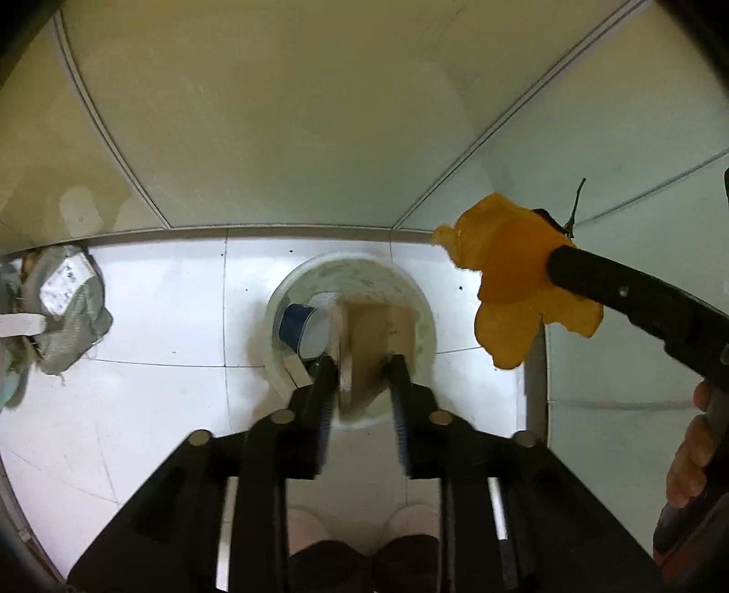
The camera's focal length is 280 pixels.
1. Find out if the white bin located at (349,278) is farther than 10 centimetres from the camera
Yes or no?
yes
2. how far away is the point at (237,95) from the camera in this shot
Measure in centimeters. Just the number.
15.0
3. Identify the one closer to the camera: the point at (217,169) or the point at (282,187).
point at (217,169)
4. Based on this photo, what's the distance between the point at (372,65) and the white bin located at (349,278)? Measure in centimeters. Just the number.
23.2
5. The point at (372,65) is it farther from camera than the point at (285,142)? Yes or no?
no
